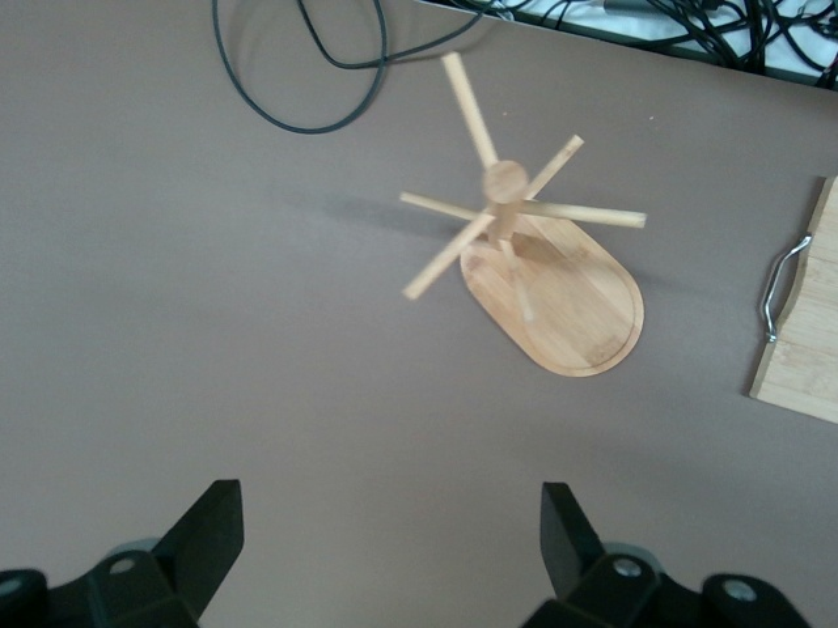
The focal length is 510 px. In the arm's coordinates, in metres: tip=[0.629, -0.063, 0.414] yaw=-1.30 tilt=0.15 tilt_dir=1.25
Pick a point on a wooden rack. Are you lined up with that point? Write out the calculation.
Wooden rack: pixel (550, 275)
Going straight down, the gripper lands at: (459, 370)
Error right in the image ≈ 0.102 m
Error up in the image ≈ 0.105 m
Image right, in the arm's axes = (cos(yaw), sin(yaw)) = (cos(-1.30), sin(-1.30)) = (0.267, -0.964)
Image up, in the arm's axes = (-sin(yaw), cos(yaw)) = (0.964, 0.267)
Move = error right × image right + error up × image up = 0.102 × (0.267, -0.964) + 0.105 × (0.964, 0.267) = (0.128, -0.070) m
Goal = tip + move = (0.629, -0.063) + (0.128, -0.070) = (0.757, -0.133) m
Distance to move = √(0.128² + (-0.070)²) = 0.146 m
Lined up (within 0.02 m)? 0.146 ≥ 0.02, so no
